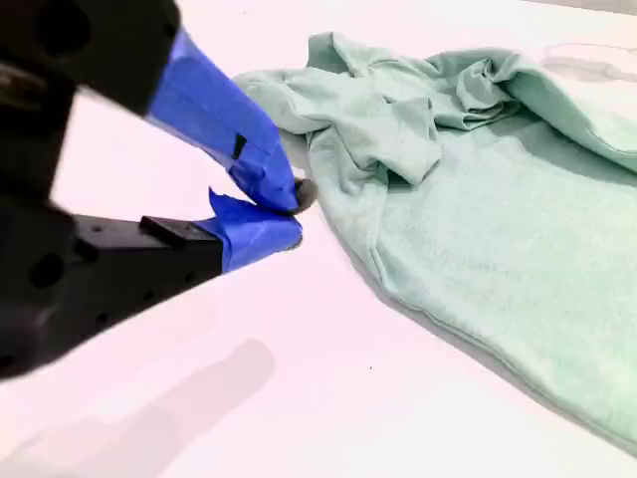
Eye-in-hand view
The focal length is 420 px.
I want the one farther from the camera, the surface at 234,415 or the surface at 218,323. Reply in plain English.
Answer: The surface at 218,323 sits farther back.
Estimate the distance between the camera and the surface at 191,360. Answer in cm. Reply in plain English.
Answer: About 16.4 centimeters from the camera.
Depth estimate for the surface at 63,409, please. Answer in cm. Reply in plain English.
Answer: 14.8 centimeters or so.
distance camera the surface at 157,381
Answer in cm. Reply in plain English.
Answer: 15.7 centimeters.
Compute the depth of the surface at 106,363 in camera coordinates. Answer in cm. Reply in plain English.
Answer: Estimated at 16.2 centimeters.
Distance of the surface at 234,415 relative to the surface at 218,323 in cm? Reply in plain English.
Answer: Estimated: 4.3 centimeters.
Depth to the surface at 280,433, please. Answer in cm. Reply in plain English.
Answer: Roughly 14.2 centimeters from the viewpoint.
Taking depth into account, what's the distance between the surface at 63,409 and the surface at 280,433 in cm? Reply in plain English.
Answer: About 7.4 centimeters, straight-line.
